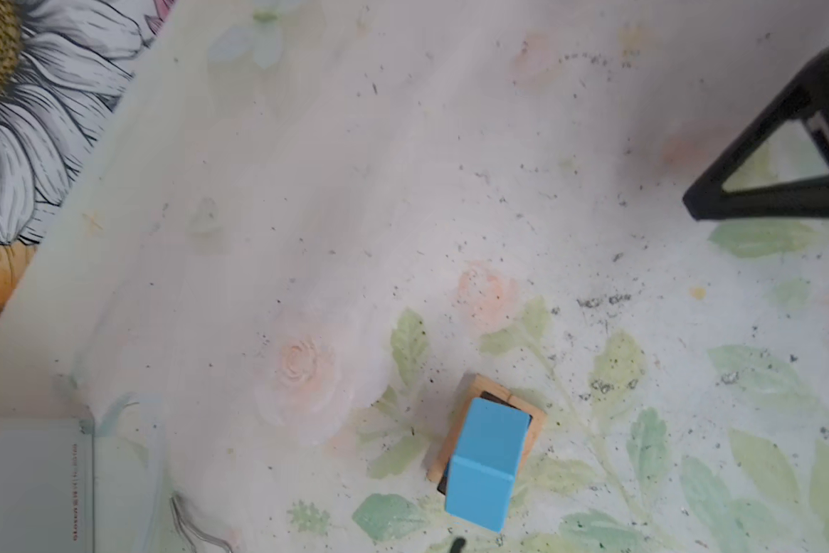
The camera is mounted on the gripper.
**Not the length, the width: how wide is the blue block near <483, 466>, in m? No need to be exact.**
About 0.03m.

